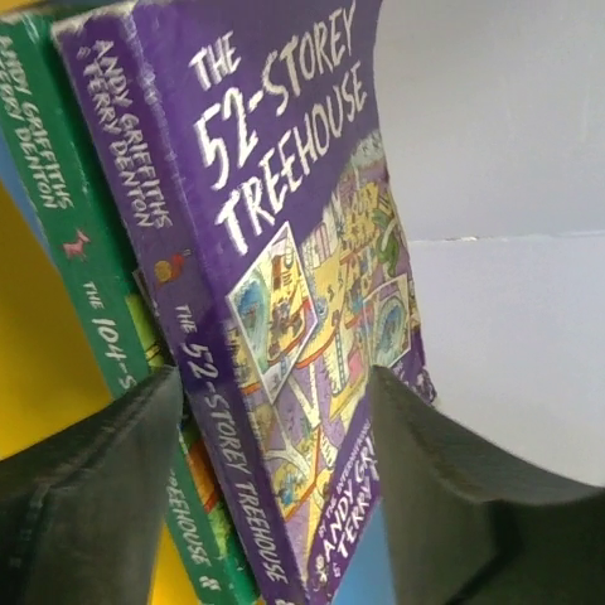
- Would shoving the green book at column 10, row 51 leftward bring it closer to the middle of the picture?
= no
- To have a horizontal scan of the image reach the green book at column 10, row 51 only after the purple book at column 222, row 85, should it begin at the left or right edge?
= right
